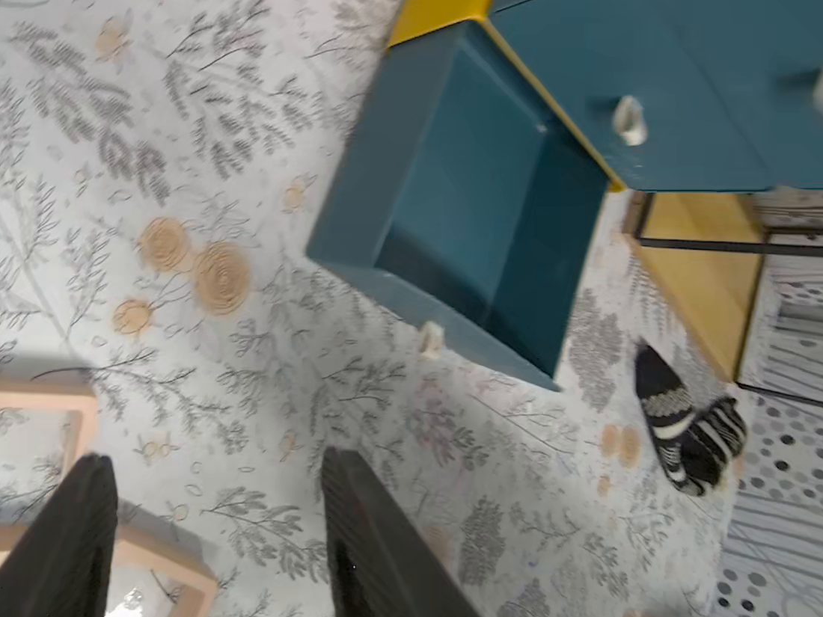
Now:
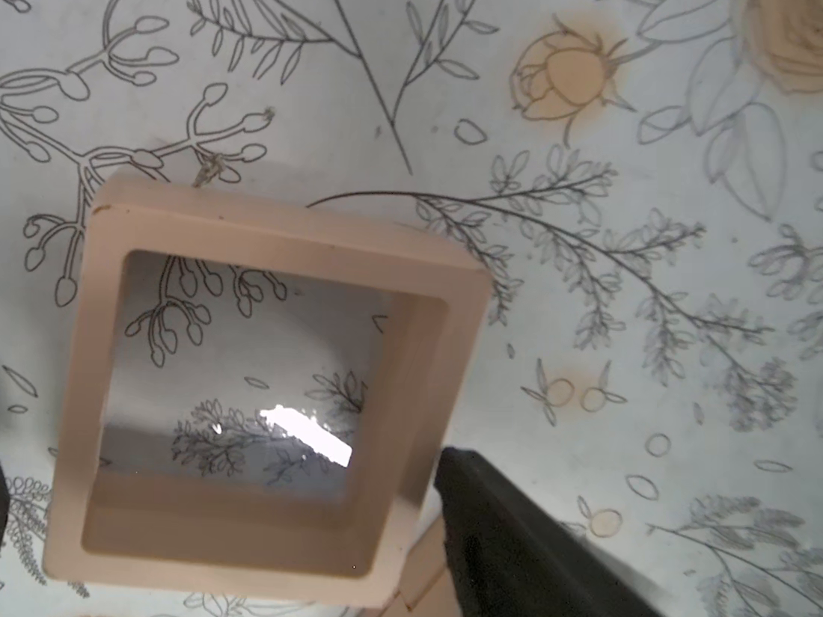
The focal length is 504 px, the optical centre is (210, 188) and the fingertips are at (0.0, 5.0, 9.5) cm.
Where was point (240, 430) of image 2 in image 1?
[0, 494]
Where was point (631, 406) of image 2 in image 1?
[181, 450]
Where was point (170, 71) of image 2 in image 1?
out of view
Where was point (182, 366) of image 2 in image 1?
out of view
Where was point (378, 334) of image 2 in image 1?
[67, 433]
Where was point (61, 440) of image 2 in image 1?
out of view
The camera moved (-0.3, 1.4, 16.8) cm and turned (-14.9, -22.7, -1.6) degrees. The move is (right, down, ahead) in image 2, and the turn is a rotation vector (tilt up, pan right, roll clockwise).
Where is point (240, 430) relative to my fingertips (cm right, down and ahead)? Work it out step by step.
Same point in image 1: (0, 494)
Lens distortion: small, but non-square pixels can throw off triangulation
Estimated depth ≈ 11.1 cm
Right of the camera ≈ 0.6 cm
Down from the camera ≈ 5.0 cm
Offset = (right, down, depth) - fingertips = (0.6, 5.0, 11.1) - (0.0, 5.0, 9.5) = (0.6, 0.0, 1.6) cm
Between the fingers? maybe
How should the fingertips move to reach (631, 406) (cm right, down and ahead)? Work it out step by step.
Same point in image 1: (181, 450)
Lens distortion: small
Without the rotation = (181, 450) rotated by (14.9, 22.7, 1.6) degrees = (376, 310)
Parallax in x = 376 - 631 = -255 px
Pixels from centre = 376 - 210 = 166 px
Depth = (focal length · move right - pixels from centre · move ahead) / parallax = (504 · (-0.3) - 166 · 16.8) / (-255) = (-151.2 - 2788.8) / (-255) = -2940 / (-255) = 11.5 cm
Right of the camera ≈ 9.6 cm
Down from the camera ≈ 4.7 cm
Offset = (right, down, depth) - fingertips = (9.6, 4.7, 11.5) - (0.0, 5.0, 9.5) = (9.6, -0.3, 2.0) cm
Between the fingers? no
